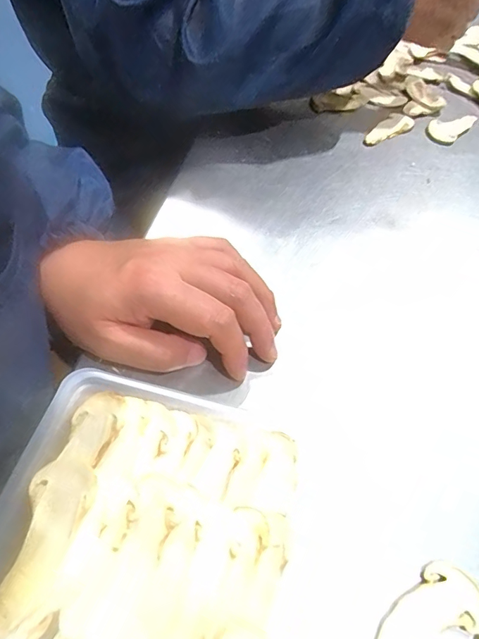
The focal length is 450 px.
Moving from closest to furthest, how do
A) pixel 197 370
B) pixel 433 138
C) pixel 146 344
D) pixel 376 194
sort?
1. pixel 146 344
2. pixel 197 370
3. pixel 376 194
4. pixel 433 138

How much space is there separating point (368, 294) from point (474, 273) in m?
0.088

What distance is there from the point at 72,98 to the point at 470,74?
0.470 m

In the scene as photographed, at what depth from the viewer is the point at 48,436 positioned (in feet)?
0.793

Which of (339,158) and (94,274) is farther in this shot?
(339,158)

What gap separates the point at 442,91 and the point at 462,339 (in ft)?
0.926

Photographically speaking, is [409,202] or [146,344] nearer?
[146,344]

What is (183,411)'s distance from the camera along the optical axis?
25.2 centimetres

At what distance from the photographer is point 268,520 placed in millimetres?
217

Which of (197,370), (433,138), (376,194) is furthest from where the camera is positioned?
(433,138)

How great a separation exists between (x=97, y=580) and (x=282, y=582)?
0.273 ft

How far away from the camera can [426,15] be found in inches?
16.70

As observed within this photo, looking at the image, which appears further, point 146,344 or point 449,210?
point 449,210

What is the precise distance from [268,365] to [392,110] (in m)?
0.336

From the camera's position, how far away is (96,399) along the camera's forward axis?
25.1cm

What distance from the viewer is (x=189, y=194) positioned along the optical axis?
1.242ft

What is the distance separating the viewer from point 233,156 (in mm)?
412

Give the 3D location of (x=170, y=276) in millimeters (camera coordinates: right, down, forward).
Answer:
(-40, -25, 261)

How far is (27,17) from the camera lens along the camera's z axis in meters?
0.472

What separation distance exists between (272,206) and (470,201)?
7.17 inches

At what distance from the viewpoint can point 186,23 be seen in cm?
33.5

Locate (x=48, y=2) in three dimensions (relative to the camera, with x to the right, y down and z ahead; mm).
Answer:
(-184, -305, 421)

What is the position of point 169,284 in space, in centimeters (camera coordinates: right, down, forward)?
(-4.0, -2.0, 25.7)
